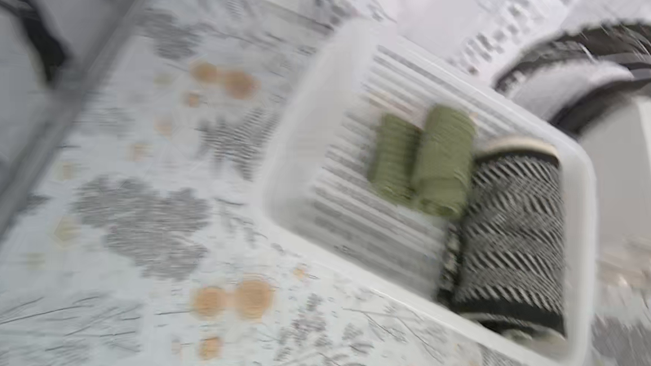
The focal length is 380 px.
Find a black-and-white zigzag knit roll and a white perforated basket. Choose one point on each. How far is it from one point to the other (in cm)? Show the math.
Black-and-white zigzag knit roll: at (503, 270), depth ≈ 38.3 cm
White perforated basket: at (371, 75), depth ≈ 47.3 cm
Gap in the image plane ≈ 24.4 cm
Depth gap = 47.3 − 38.3 = 9.0 cm
Distance = √(gap in the image plane² + depth gap²) = √(24.4² + 9.0²) = 26.0 cm
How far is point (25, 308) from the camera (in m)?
0.321
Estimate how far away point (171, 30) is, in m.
0.468
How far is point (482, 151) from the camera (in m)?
0.474
